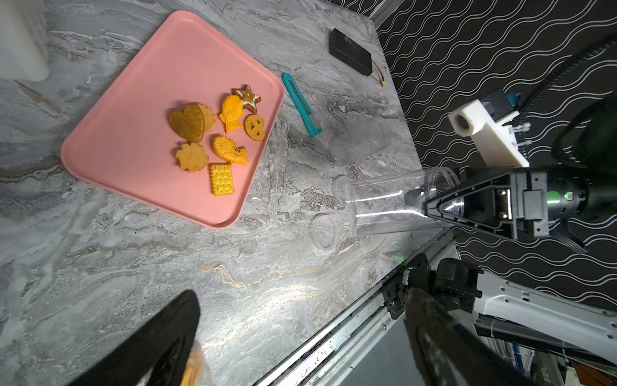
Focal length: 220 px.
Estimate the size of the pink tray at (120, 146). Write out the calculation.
Real size: about 31.2 cm
Edge pixels: (143, 202), (209, 25)
Apparent size = sqrt((209 - 143)^2 + (202 - 25)^2) = 189 px
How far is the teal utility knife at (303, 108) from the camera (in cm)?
45.6
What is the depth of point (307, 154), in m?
0.46
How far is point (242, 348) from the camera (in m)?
0.31
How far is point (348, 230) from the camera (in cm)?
47.4
